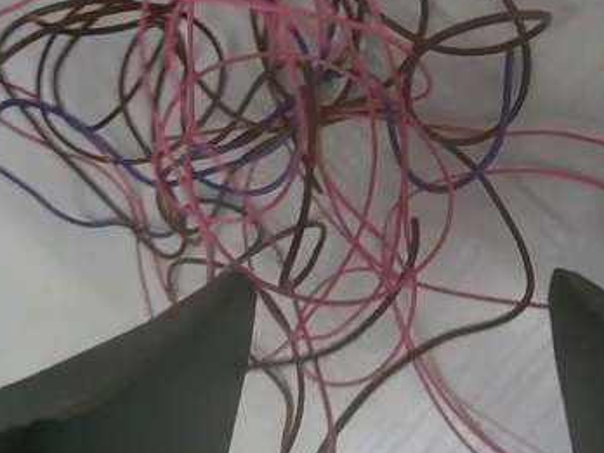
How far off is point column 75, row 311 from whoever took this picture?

approx. 262 millimetres

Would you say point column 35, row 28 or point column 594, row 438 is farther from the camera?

point column 35, row 28

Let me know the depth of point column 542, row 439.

approx. 182 millimetres

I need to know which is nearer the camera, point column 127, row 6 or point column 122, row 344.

point column 122, row 344

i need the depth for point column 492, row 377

approx. 185 millimetres

